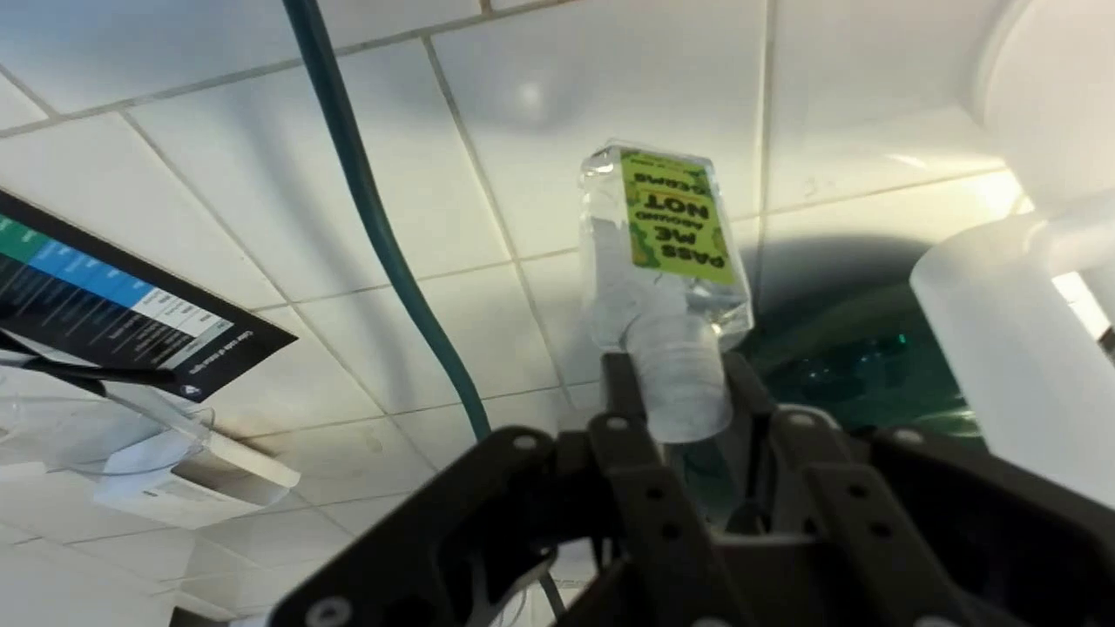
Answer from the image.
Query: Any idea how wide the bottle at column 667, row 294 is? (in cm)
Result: 4.3 cm
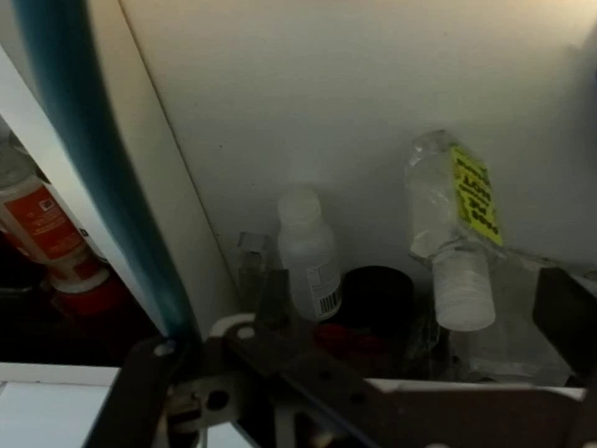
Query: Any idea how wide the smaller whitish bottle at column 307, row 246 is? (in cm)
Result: 3.2 cm
